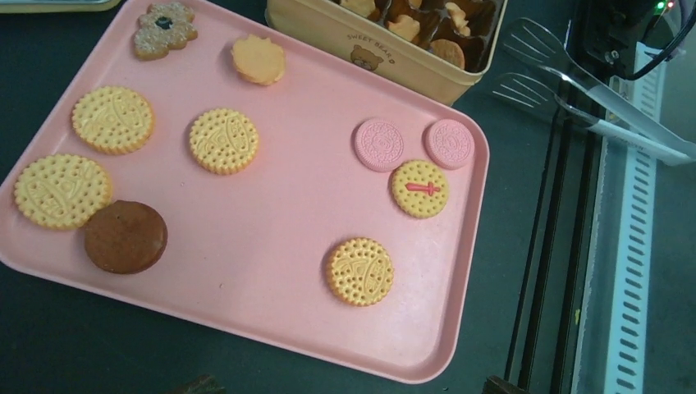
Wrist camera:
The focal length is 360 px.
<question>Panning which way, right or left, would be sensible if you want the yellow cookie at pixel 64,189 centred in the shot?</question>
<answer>Left</answer>
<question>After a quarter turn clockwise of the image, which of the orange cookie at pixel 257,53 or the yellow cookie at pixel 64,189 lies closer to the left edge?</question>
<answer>The yellow cookie</answer>
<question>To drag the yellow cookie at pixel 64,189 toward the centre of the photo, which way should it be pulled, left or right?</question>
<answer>Right</answer>
